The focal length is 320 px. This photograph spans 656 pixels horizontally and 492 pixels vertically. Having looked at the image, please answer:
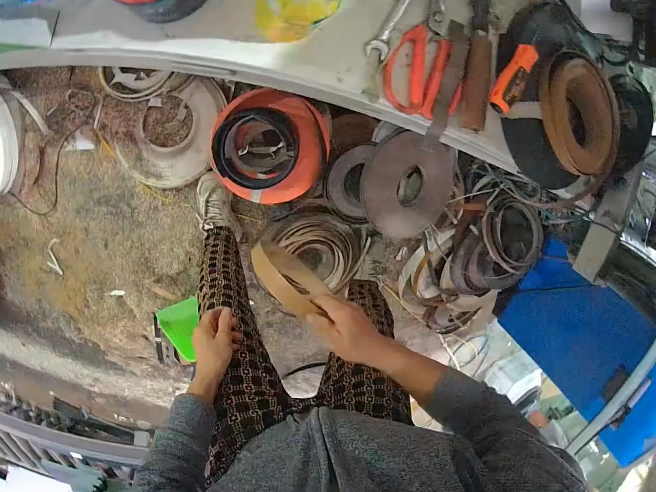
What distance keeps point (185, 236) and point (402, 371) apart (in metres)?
0.75

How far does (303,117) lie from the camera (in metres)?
0.70

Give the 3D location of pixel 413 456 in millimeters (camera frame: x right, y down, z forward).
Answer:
(64, 155, 190)

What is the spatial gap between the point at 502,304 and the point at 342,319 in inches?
38.55

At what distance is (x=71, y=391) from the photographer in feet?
3.23

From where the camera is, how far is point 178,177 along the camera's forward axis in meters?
0.75

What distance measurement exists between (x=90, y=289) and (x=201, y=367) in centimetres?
74.7

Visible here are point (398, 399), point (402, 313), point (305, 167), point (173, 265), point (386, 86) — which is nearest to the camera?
point (386, 86)

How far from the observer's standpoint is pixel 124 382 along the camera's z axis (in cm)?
107.3

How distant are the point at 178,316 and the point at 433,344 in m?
1.09

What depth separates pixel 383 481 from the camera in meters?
0.17

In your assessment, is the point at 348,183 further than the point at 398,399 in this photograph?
Yes

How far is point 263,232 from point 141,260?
15.71 inches

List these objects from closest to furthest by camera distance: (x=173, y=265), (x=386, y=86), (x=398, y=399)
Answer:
(x=386, y=86)
(x=398, y=399)
(x=173, y=265)

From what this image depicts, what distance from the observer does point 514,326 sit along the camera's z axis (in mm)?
1020

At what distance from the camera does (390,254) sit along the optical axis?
1.11 metres

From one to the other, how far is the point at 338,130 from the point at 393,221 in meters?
0.31

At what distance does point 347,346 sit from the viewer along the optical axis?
38.5 centimetres

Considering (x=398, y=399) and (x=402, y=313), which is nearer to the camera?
(x=398, y=399)

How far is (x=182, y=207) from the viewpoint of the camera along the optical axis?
844mm

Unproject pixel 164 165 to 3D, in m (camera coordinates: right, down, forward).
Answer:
(-0.422, -0.210, 0.723)

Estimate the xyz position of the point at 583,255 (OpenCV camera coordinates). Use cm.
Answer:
(59.1, 2.1, 55.3)
